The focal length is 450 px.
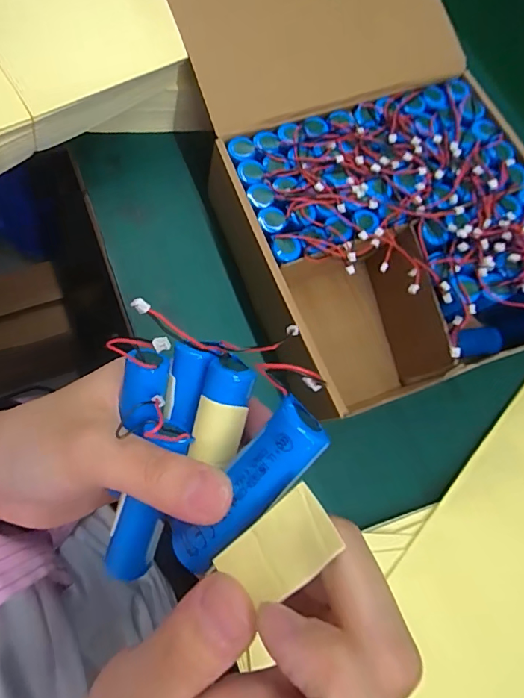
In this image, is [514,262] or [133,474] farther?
[514,262]

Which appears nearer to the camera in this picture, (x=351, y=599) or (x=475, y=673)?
(x=351, y=599)

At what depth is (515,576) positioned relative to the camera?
331 millimetres

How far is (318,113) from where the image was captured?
0.307 meters

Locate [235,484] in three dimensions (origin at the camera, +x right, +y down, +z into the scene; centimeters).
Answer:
(-1.2, 4.2, 15.7)

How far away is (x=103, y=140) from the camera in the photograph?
339 mm

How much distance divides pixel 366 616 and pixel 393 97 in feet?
1.055

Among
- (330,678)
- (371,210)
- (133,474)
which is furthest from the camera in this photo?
(371,210)

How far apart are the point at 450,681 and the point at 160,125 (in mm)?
415

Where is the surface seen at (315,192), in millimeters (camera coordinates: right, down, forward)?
(30, -106, 292)

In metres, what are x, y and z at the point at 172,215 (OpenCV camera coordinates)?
(-0.078, -0.114, 0.348)

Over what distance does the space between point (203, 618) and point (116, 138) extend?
1.143 ft

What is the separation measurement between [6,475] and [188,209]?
9.85 inches

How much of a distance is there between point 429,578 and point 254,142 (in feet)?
0.957

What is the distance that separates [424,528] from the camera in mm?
327

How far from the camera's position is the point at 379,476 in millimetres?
330

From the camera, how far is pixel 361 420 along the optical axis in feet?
1.071

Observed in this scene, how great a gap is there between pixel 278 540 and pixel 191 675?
0.042m

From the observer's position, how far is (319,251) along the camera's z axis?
0.935 feet

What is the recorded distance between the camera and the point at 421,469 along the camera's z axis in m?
0.340

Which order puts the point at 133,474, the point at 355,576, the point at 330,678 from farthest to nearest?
1. the point at 133,474
2. the point at 355,576
3. the point at 330,678

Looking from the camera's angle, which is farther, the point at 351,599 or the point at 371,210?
the point at 371,210

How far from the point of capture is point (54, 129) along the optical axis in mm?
269
